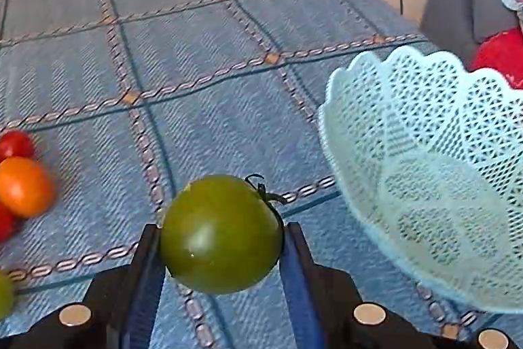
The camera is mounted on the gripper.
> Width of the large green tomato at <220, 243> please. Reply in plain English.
The large green tomato at <220, 243>: about 33mm.
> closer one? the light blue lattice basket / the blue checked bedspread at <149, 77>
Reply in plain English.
The light blue lattice basket, it seems.
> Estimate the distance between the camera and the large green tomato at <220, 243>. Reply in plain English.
It's 104mm away.
